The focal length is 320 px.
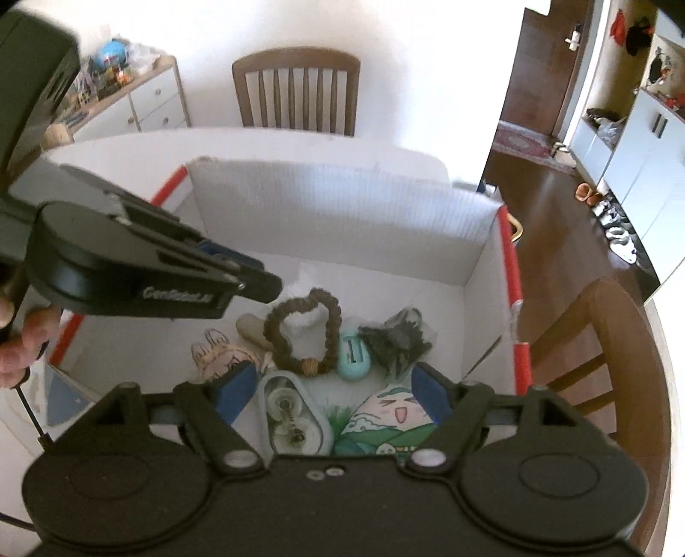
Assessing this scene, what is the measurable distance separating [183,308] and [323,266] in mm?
213

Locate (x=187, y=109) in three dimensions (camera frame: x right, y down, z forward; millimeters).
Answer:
(-646, -802, 1125)

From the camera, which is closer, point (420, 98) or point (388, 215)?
point (388, 215)

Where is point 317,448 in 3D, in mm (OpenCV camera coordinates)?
(-12, 106, 200)

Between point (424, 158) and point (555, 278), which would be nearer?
point (424, 158)

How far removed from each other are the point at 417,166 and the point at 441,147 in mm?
827

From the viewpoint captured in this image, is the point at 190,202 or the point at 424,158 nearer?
the point at 190,202

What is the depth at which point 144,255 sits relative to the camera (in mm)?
91

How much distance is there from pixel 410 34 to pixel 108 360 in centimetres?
114.4

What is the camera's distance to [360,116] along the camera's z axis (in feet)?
3.520

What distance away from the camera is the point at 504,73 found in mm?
782

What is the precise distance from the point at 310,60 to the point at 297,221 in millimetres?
903

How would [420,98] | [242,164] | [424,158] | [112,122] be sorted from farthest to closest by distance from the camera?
1. [420,98]
2. [112,122]
3. [424,158]
4. [242,164]

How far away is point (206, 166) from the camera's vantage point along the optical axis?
0.248 metres

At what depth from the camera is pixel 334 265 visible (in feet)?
1.028

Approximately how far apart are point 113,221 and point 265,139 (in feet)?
1.430

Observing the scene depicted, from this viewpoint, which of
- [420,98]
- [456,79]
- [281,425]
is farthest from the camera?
[420,98]

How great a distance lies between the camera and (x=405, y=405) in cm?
19.6

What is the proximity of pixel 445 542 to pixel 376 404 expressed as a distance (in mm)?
171

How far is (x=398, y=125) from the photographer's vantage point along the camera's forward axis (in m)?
1.070

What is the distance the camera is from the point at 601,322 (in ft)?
0.972

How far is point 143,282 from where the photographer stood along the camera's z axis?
0.087m

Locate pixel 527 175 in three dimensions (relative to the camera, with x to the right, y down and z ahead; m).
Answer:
(1.318, -0.806, 1.791)
